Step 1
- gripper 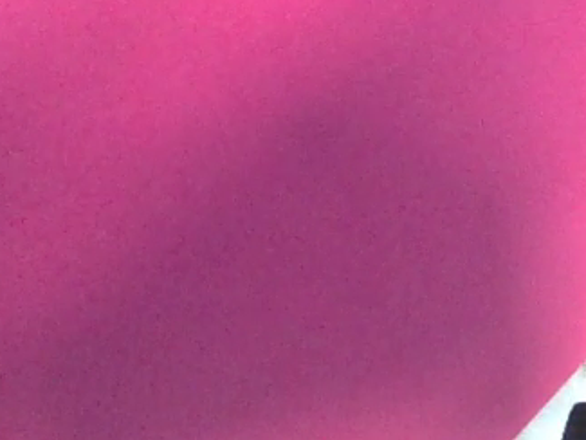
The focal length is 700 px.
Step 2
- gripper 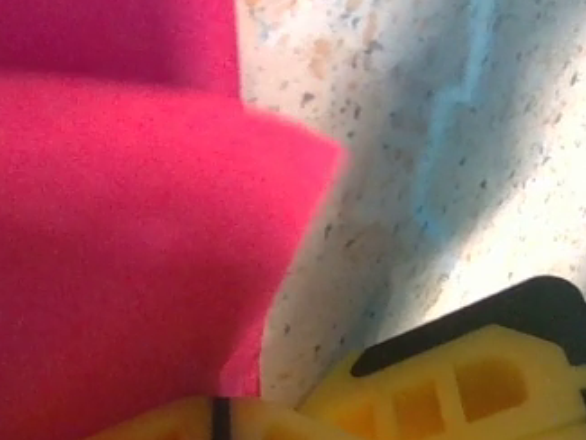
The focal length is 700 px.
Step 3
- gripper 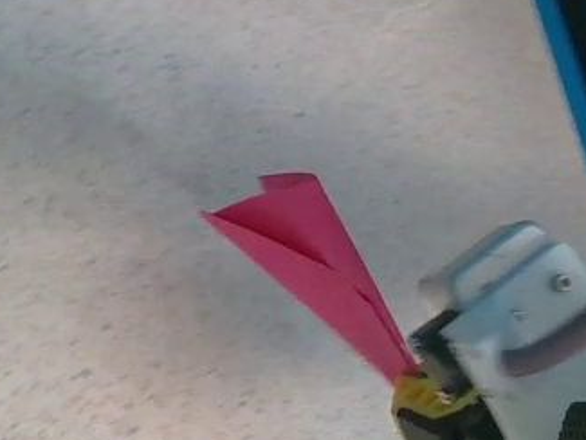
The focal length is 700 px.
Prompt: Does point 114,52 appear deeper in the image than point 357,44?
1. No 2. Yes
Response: 1

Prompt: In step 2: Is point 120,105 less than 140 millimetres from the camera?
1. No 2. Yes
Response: 2

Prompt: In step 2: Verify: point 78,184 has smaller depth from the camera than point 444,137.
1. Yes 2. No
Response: 1

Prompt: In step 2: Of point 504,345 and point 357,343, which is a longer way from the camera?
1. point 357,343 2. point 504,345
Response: 1

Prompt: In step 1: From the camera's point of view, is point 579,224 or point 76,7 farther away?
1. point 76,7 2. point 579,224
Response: 2

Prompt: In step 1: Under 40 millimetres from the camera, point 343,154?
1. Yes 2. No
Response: 2

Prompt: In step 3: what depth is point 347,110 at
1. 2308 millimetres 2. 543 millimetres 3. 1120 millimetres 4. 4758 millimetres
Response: 2

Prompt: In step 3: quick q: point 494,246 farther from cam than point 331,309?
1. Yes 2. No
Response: 2

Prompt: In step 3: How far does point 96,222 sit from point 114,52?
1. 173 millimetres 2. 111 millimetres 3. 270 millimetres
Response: 2

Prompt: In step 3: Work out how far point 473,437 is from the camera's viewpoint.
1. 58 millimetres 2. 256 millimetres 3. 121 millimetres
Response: 2

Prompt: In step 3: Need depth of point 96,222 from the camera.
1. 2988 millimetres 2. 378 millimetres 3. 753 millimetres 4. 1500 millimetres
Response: 2

